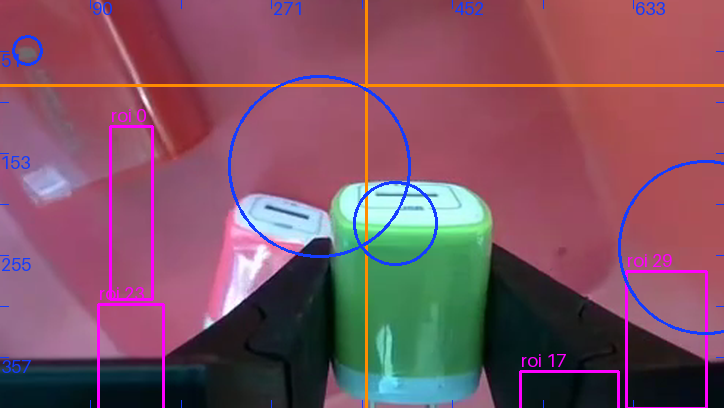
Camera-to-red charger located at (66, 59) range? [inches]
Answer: Estimated at 4.0 inches.
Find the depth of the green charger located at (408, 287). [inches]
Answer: Estimated at 3.2 inches.
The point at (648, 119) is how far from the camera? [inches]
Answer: About 5.0 inches from the camera.
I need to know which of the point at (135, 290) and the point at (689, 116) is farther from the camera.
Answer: The farther one is the point at (135, 290).
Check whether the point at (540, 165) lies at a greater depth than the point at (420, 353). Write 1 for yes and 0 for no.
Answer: 1
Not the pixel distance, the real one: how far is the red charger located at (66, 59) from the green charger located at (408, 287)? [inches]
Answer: About 3.5 inches.
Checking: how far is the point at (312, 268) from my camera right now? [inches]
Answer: 3.5 inches from the camera.
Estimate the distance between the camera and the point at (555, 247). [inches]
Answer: 5.6 inches or so.
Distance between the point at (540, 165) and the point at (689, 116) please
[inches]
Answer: ~1.6 inches
